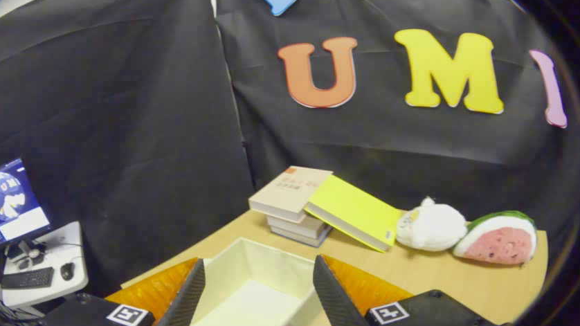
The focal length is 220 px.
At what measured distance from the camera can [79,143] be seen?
55.9 cm

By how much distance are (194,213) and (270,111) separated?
64.4 cm

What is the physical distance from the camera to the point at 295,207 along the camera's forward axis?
546mm

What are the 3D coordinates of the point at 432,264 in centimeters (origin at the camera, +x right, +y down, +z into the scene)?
(37.1, 28.1, 41.4)

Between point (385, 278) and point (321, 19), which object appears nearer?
point (385, 278)

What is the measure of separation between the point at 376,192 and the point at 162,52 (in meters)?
1.122

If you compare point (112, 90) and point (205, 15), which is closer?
point (112, 90)

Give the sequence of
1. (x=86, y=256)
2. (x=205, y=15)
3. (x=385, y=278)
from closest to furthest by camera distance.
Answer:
(x=385, y=278) → (x=86, y=256) → (x=205, y=15)

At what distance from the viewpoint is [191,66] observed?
0.858 metres

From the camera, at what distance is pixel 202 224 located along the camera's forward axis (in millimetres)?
986

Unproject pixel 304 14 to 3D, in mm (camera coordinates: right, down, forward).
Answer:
(89, -717, 733)

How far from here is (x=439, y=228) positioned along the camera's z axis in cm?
43.1

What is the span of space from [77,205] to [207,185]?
2.054 feet

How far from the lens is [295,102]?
2.976 feet

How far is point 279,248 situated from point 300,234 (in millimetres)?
71

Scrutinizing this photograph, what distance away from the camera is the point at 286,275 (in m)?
0.363

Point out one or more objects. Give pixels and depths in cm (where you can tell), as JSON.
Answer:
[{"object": "watermelon plush", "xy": [499, 239]}, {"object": "yellow book", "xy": [354, 211], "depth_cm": 55.2}, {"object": "small desk", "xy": [76, 240], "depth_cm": 47.8}, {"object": "white plush", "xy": [431, 226], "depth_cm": 44.2}, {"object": "monitor", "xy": [3, 202]}, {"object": "table", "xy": [432, 275]}]

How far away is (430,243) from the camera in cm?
43.6
